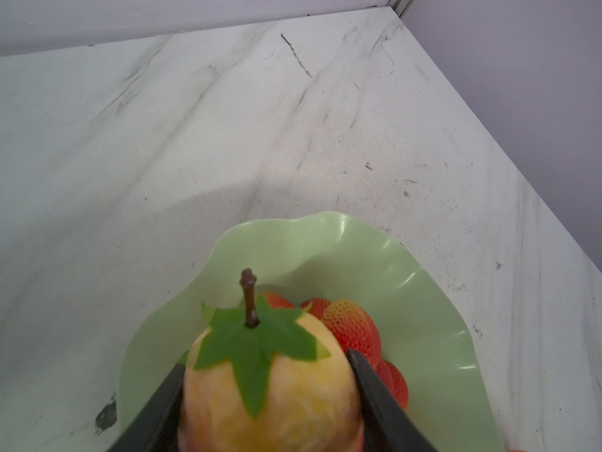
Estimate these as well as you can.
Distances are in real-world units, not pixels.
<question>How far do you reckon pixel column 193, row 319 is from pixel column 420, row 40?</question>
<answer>25.1 in.</answer>
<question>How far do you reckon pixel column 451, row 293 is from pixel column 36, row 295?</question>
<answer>14.3 in.</answer>
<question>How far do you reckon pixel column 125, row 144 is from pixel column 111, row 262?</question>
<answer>3.7 in.</answer>
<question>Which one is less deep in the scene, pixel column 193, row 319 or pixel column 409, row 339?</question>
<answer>Pixel column 193, row 319.</answer>
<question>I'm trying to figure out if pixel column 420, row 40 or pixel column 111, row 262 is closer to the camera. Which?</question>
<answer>Pixel column 111, row 262.</answer>
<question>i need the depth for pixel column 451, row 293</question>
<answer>11.6 in.</answer>
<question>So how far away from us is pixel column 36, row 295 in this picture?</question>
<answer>5.7 in.</answer>
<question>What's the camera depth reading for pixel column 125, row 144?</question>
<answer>7.8 in.</answer>
